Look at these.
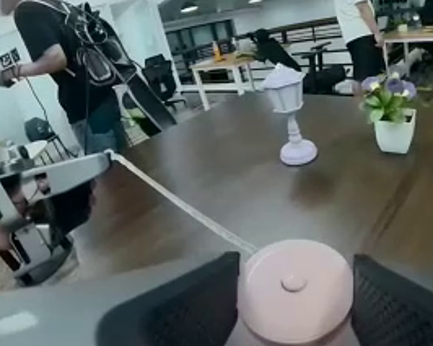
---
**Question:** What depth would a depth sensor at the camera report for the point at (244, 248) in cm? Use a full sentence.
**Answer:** The camera is separated from the point at (244, 248) by 33.8 centimeters.

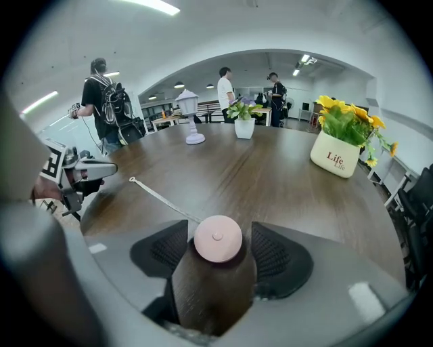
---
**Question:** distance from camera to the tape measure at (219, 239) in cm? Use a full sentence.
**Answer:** The tape measure at (219, 239) lies at roughly 8.7 centimeters from the camera.

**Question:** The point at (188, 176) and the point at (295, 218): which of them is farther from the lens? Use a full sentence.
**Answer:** Ranking the point at (188, 176) and the point at (295, 218) by depth, the farther comes out as the point at (188, 176).

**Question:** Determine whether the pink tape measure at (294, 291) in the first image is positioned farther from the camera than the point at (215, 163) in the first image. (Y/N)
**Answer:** N.

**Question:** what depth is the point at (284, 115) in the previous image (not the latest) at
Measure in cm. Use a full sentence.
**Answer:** The depth of the point at (284, 115) in the previous image (not the latest) is 70.7 centimeters.

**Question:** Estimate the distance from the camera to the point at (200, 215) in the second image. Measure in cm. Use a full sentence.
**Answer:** The point at (200, 215) in the second image has a depth from the camera of 13.3 centimeters.

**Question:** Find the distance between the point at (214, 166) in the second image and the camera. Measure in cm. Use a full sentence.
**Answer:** The depth of the point at (214, 166) in the second image is 23.4 centimeters.

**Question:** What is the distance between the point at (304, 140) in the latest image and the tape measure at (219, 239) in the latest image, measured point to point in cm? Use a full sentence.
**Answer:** From the point at (304, 140) in the latest image to the tape measure at (219, 239) in the latest image it is 47.9 centimeters.

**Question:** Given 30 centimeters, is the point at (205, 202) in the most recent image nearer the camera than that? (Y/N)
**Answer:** Y.

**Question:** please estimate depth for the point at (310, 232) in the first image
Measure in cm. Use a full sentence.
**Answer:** Looking through the camera, the point at (310, 232) in the first image is about 31.6 centimeters away.

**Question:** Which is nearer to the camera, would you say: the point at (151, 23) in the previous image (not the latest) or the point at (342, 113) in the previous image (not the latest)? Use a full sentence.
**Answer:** Comparing the point at (151, 23) in the previous image (not the latest) and the point at (342, 113) in the previous image (not the latest), the smaller distance from the camera belongs to the point at (342, 113) in the previous image (not the latest).

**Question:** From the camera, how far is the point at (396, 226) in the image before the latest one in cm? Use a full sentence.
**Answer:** The image puts the point at (396, 226) in the image before the latest one at a depth of 25.9 centimeters.

